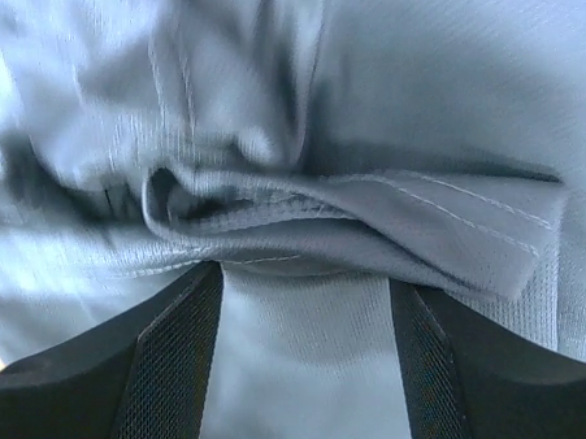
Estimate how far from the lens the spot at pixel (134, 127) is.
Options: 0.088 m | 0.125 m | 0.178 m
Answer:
0.125 m
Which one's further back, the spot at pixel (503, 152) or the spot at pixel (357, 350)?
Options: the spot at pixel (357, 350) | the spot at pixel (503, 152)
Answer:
the spot at pixel (357, 350)
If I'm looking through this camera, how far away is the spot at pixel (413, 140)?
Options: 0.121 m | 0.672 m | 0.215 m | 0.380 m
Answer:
0.121 m
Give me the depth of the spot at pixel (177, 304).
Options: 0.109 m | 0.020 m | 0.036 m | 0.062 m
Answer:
0.109 m
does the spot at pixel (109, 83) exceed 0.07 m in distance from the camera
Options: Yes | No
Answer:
Yes
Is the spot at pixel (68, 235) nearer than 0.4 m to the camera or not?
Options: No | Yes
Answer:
Yes
